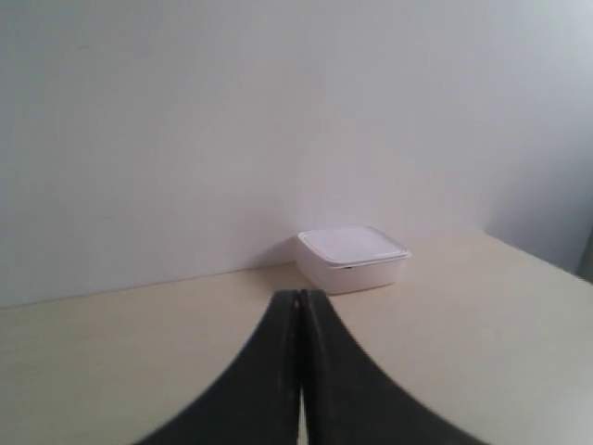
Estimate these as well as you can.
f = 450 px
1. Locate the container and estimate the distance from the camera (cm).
(352, 260), 75.4 centimeters
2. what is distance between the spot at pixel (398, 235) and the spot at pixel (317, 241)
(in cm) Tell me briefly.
Best guess: 23.3 centimeters.
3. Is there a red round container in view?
No
